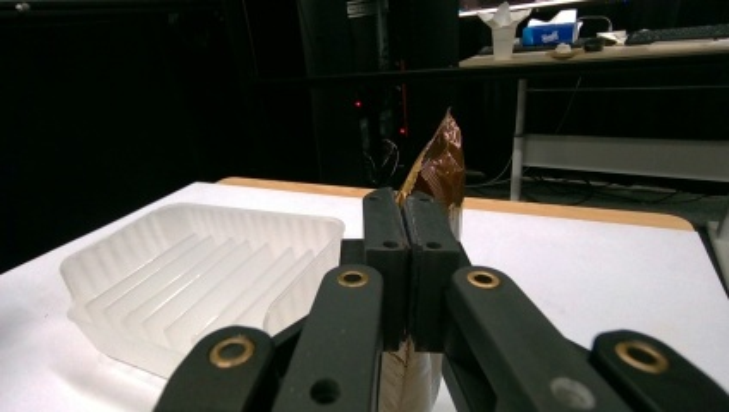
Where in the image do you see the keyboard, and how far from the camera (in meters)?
679,31, 1.10 m

